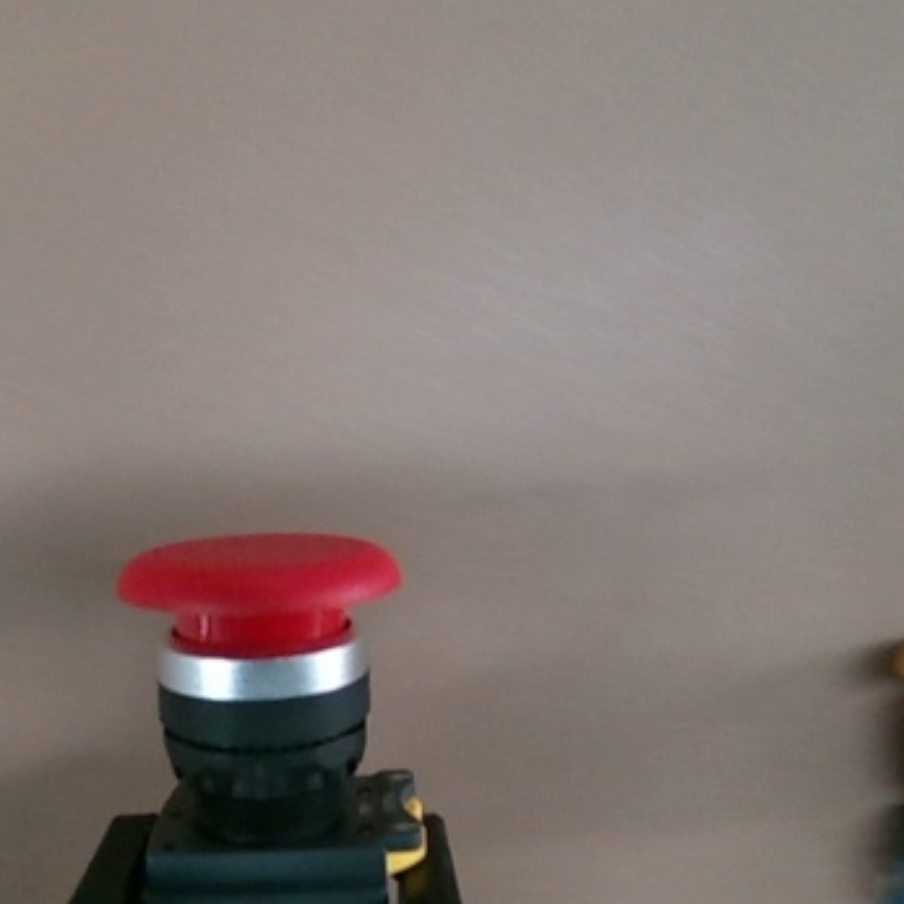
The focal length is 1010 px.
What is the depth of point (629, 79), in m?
0.207
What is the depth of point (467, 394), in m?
0.212
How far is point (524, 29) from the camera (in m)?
0.207
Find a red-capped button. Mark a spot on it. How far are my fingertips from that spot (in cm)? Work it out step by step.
Where the fingertips would meet: pixel (275, 868), depth ~ 16.4 cm
Red-capped button: pixel (264, 595), depth ~ 13.0 cm
Ahead = object depth - fingertip depth = 13.0 - 16.4 = -3.4 cm
Right of the fingertips ~ 0.1 cm
Down from the fingertips ~ -4.8 cm
Straight-line distance = sqrt(ahead**2 + right**2 + down**2) = sqrt((-3.4)**2 + 0.1**2 + (-4.8)**2) = 5.9 cm
